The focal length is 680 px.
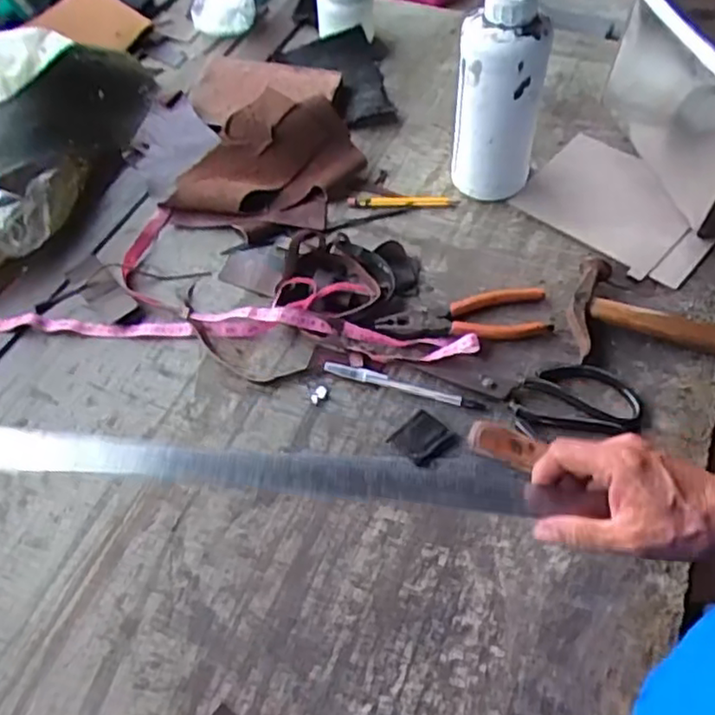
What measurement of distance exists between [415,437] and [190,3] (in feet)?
2.694

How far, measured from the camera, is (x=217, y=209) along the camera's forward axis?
784 millimetres

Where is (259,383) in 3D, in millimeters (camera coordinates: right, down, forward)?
(-94, 25, 651)

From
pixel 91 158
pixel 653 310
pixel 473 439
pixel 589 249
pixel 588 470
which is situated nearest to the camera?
pixel 588 470

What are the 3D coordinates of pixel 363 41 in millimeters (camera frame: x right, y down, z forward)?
(9, -450, 966)

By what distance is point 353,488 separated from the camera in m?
0.463

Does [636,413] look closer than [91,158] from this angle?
Yes

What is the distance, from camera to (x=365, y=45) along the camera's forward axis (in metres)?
0.968

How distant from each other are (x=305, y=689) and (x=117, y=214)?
0.573 m

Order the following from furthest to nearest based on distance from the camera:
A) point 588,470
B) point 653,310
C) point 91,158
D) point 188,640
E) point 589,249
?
point 91,158
point 589,249
point 653,310
point 188,640
point 588,470

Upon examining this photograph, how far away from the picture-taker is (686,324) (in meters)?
0.644

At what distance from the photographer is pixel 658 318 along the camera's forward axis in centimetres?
65.1

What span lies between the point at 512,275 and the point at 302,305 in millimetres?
225

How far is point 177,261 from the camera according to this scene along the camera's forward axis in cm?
75.5

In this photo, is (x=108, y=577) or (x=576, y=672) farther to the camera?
(x=108, y=577)

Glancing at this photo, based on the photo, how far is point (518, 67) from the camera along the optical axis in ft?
2.116

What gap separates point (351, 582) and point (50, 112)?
25.50 inches

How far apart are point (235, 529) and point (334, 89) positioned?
61.9 centimetres

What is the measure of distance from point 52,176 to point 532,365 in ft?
1.849

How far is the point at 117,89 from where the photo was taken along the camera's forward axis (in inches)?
35.05

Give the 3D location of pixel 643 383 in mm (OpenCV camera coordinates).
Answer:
(266, 25, 632)

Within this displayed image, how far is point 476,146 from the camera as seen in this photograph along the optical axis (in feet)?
2.364

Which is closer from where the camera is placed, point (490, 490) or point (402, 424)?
point (490, 490)
